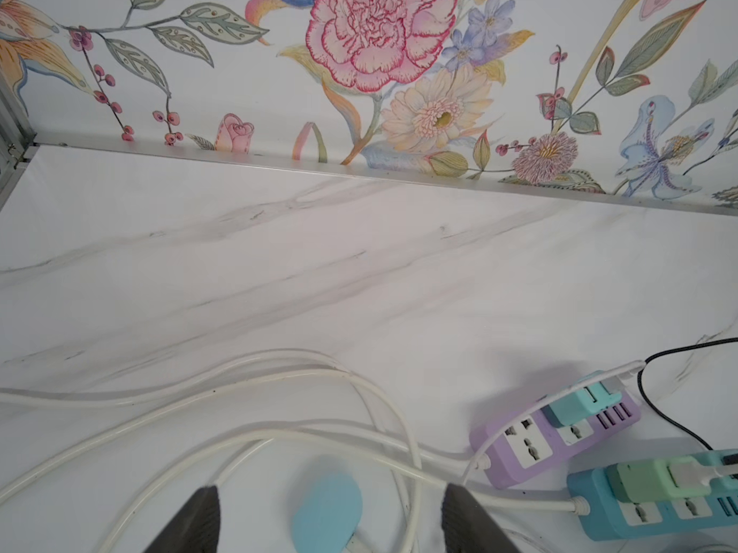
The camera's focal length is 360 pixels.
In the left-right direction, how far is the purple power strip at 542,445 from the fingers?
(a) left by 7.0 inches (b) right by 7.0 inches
(b) right by 7.0 inches
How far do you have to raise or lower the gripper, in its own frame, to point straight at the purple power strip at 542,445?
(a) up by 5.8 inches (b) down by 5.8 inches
(b) down by 5.8 inches
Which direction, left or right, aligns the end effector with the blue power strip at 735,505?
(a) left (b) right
(b) right
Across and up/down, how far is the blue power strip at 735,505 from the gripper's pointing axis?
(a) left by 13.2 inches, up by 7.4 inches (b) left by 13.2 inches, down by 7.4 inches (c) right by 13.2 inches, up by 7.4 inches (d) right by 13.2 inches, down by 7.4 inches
(d) right by 13.2 inches, down by 7.4 inches
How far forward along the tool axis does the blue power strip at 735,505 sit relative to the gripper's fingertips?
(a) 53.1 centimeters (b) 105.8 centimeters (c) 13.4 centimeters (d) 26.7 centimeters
(c) 13.4 centimeters
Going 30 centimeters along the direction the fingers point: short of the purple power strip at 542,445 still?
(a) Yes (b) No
(b) No
